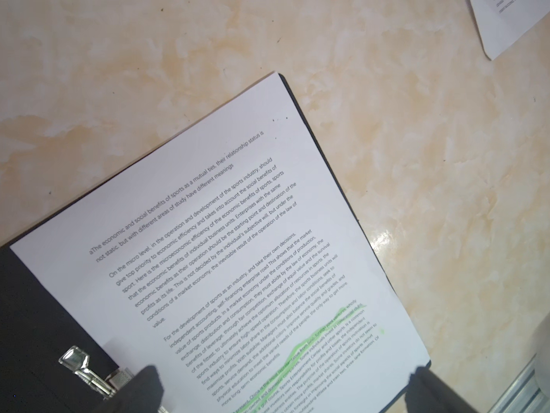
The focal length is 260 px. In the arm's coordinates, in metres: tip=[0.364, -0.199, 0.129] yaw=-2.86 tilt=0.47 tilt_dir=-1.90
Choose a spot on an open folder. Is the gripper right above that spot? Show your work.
Open folder: at (1, 383)
Spot straight below the gripper: (238, 289)
Offset right in the picture ≈ -0.153 m
Offset up in the picture ≈ -0.045 m
Picture right, in the arm's axes = (cos(yaw), sin(yaw)) = (cos(-2.86), sin(-2.86)) = (-0.961, -0.278)
Picture up, in the arm's axes = (-sin(yaw), cos(yaw)) = (0.278, -0.961)
Move = offset right × picture right + offset up × picture up = -0.153 × (-0.961, -0.278) + (-0.045) × (0.278, -0.961) = (0.135, 0.086) m
New position = tip + move = (0.364, -0.199) + (0.135, 0.086) = (0.499, -0.113) m
Distance to move = √(0.135² + 0.086²) = 0.160 m
Lined up (within 0.02 m)? 0.160 ≥ 0.02, so no
